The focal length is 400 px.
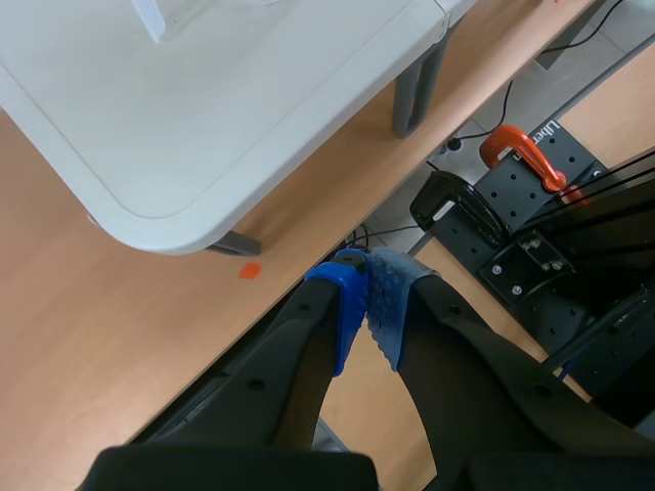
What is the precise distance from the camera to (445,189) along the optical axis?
0.466 m

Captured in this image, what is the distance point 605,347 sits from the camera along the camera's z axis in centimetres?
43.1

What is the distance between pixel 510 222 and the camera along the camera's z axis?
1.484 feet

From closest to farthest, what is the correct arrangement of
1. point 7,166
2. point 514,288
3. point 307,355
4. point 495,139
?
point 307,355, point 514,288, point 495,139, point 7,166

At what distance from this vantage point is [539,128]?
46.4 cm

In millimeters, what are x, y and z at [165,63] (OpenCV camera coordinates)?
(-119, -137, 287)

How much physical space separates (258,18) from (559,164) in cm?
35.9

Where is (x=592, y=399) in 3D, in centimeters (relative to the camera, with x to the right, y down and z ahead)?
(28.4, 15.9, 43.2)

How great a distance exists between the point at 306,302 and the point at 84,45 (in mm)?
310

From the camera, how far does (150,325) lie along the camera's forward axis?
505 mm

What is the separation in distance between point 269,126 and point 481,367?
0.784 feet

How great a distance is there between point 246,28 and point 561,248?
33.3 cm

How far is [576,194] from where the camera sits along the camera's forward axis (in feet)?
1.179

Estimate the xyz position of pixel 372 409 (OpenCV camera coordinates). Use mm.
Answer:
(47, 178, 456)

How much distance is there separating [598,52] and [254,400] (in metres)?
1.471

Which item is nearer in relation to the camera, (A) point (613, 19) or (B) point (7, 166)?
(B) point (7, 166)

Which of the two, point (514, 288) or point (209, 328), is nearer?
point (514, 288)

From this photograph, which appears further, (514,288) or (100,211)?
(514,288)

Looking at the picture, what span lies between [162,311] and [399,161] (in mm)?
349

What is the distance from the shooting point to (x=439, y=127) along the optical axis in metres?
0.488

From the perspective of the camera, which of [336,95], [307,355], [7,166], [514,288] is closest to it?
[307,355]

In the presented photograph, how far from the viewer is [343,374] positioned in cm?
46.1

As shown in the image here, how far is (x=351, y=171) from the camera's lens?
0.493m
